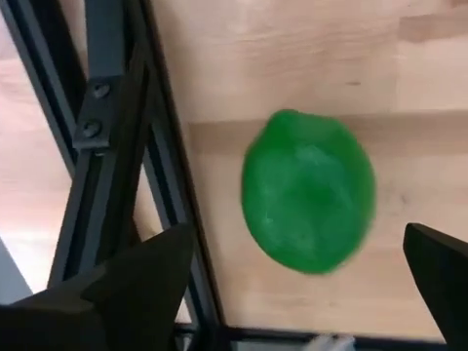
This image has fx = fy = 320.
In this image, is the green lime at (308, 190) narrower than 3.9 centimeters? Return a boolean.
false

